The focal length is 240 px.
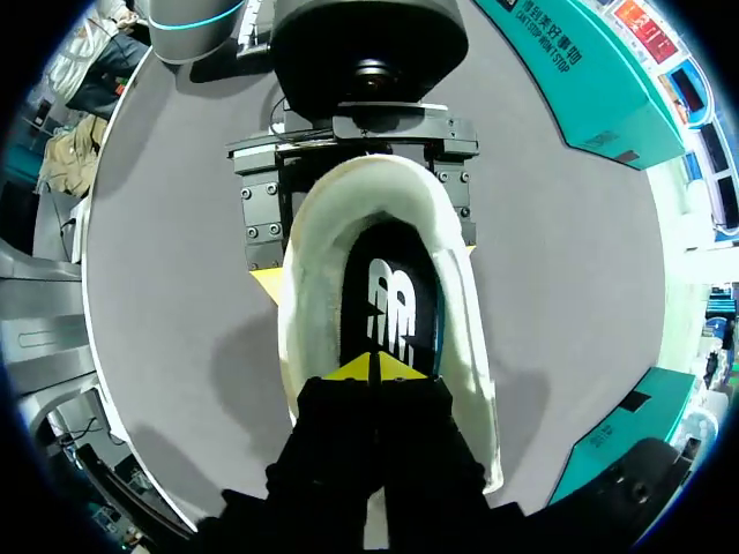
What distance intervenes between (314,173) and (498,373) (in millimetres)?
219

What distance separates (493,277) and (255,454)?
26.0 centimetres

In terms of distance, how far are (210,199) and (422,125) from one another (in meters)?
0.168

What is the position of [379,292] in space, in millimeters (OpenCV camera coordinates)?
(2, 14, 128)

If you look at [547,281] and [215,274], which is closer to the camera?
[215,274]

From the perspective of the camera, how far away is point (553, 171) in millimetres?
192

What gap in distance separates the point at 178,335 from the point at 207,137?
0.586 feet

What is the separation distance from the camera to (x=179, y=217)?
159 mm

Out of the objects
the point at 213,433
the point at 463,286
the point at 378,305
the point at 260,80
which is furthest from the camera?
the point at 260,80

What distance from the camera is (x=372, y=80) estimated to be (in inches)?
2.50

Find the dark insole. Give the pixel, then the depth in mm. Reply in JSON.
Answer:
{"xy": [389, 301], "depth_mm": 126}

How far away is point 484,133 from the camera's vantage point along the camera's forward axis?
0.611ft

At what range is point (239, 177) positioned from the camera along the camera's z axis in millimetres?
165

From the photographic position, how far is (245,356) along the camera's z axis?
15.9 cm

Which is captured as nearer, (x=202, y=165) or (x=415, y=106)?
(x=415, y=106)

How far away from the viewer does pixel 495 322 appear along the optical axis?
17.7 cm

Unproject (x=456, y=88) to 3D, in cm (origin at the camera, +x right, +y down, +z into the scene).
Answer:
(8.1, -17.7, 18.8)

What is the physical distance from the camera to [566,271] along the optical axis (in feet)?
0.611
